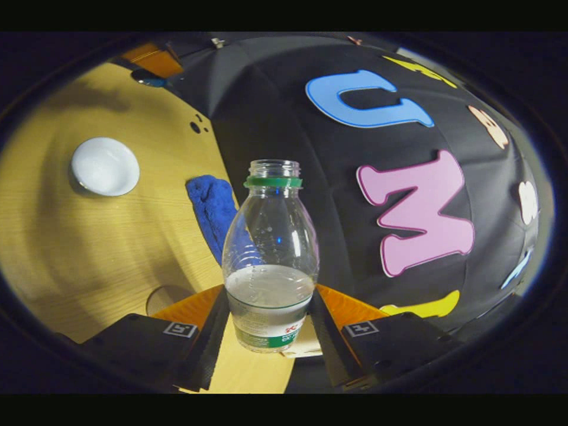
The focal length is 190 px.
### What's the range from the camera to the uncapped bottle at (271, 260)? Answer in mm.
98 millimetres.

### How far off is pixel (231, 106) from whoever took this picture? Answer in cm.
41.1 centimetres.

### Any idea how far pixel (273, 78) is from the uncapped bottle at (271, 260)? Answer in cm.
47.9 centimetres.

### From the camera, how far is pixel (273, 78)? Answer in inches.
13.8 inches.

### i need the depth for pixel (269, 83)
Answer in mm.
361 millimetres.

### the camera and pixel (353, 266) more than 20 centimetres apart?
Yes.

